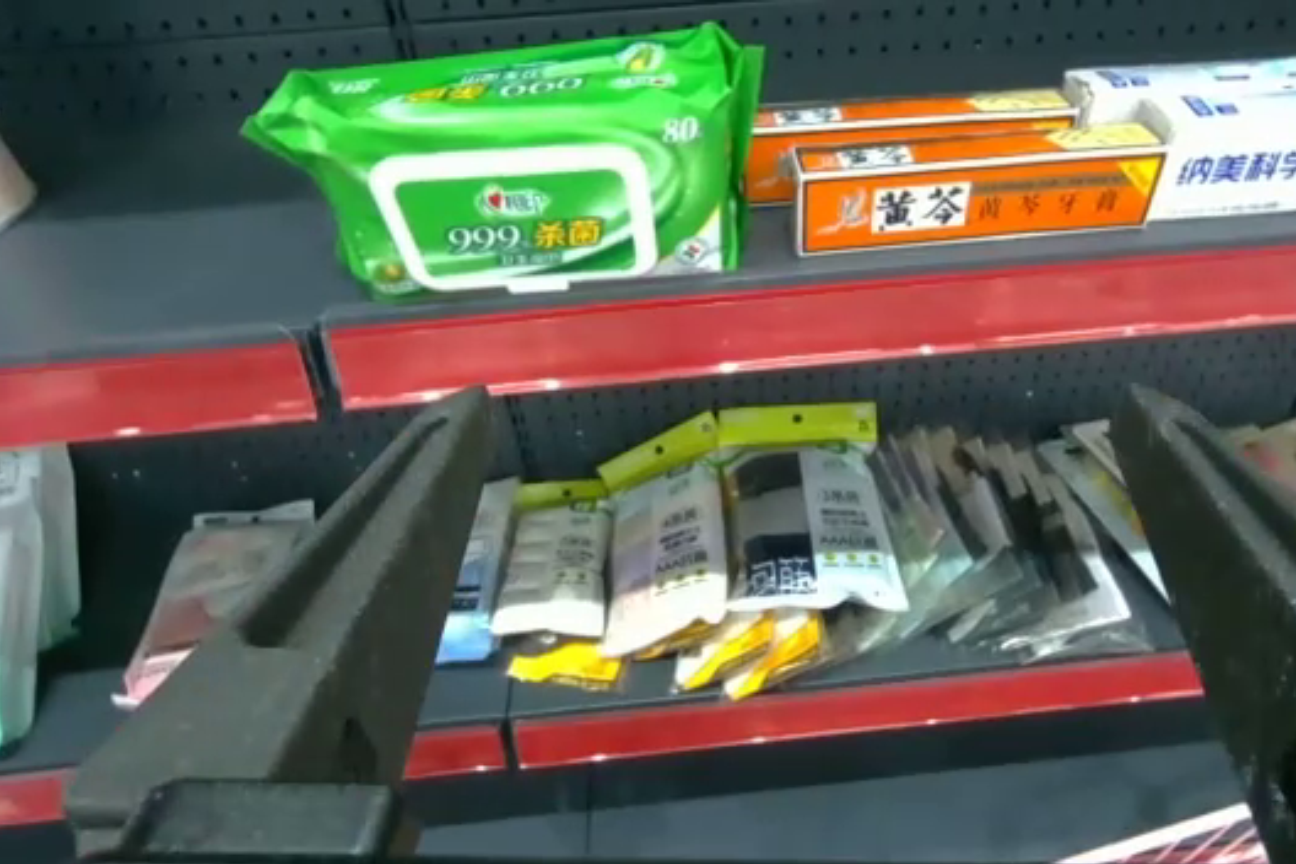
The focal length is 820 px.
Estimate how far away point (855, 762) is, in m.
0.99
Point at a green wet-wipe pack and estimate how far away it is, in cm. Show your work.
Pixel: (528, 170)
Edges: (324, 191), (746, 143)
Size in the image = √((746 - 324)² + (191 - 143)²) = 425 px
Real size ≈ 18.5 cm
Distance from the camera = focal length · real size / size in the image = 820 · 18.5 / 425 = 35.7 cm
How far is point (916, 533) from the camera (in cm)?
73.9
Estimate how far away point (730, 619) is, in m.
0.68
